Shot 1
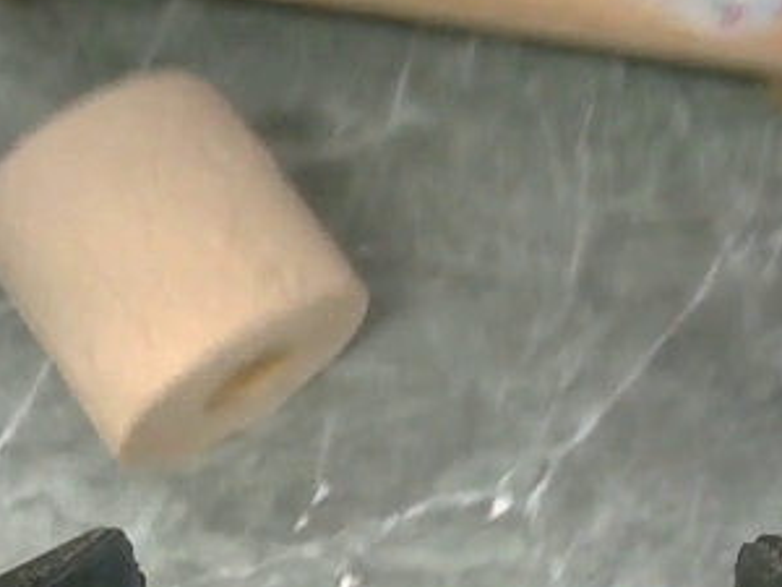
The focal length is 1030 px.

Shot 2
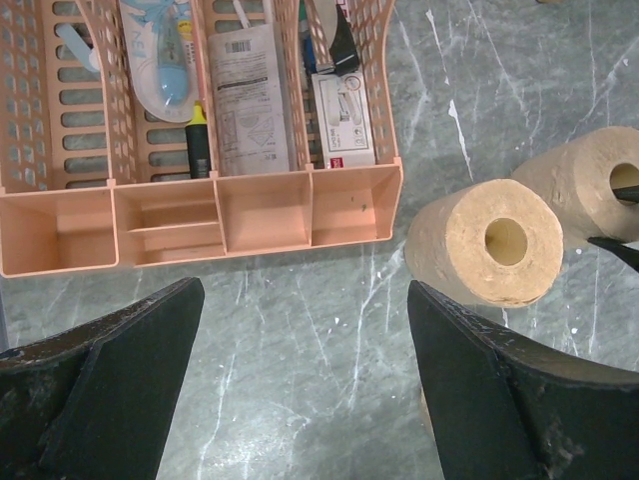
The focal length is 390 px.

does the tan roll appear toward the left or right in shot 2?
right

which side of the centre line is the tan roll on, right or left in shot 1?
left

